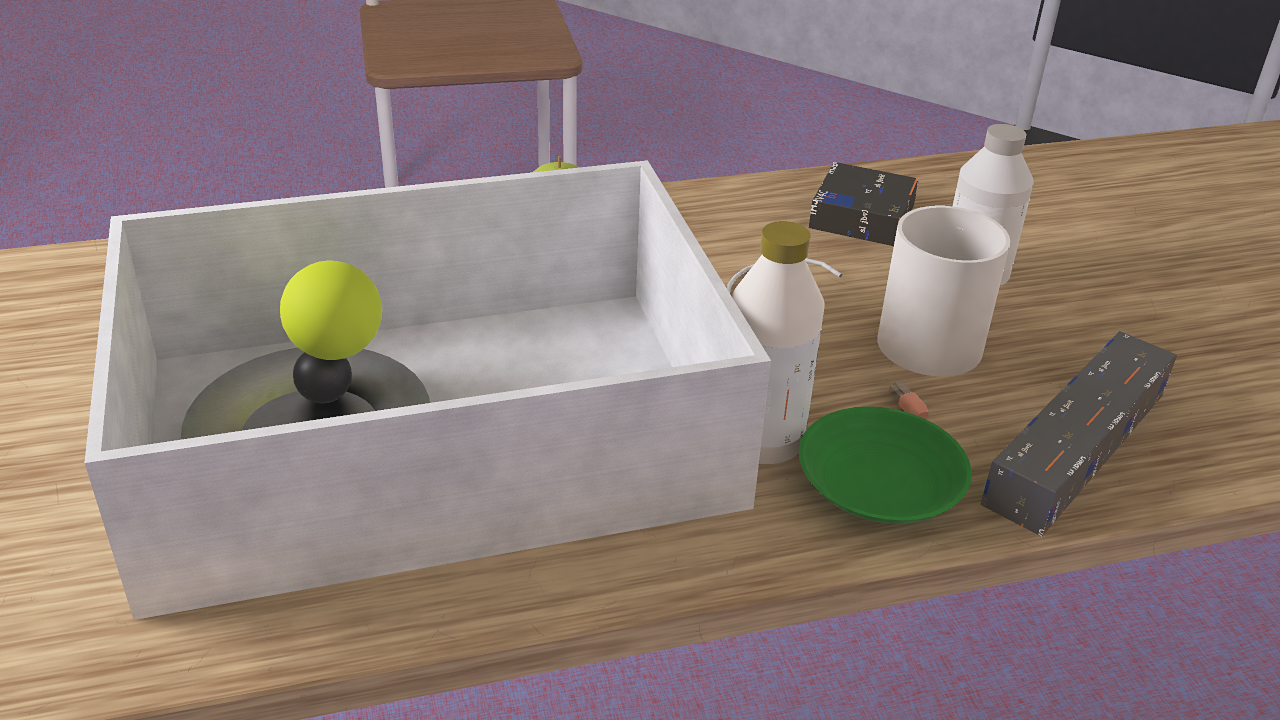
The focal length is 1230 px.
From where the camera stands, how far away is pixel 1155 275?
3.437 feet

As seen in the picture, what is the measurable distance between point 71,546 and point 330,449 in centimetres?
20.4

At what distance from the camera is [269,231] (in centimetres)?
86.7

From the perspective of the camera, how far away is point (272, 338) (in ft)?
3.02

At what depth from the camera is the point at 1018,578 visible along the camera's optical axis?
31.20 inches

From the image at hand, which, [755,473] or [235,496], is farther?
[755,473]

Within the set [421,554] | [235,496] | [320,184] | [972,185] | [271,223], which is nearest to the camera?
[235,496]

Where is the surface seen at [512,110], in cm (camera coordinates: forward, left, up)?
(338.2, 35.0, 68.5)

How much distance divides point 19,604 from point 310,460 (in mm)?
203

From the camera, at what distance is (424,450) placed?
695 mm

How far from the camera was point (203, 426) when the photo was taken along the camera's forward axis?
823 mm

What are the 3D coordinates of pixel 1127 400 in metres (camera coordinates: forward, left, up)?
(0.842, -0.333, -0.028)

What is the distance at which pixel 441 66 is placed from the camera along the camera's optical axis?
247.9 centimetres

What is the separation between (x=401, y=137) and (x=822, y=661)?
1.93m

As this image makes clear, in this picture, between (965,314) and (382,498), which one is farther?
(965,314)

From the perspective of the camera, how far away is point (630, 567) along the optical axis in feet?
2.48

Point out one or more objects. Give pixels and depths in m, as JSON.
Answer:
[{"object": "mug", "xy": [941, 291], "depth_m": 0.879}, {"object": "bowl", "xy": [884, 464], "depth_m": 0.834}]
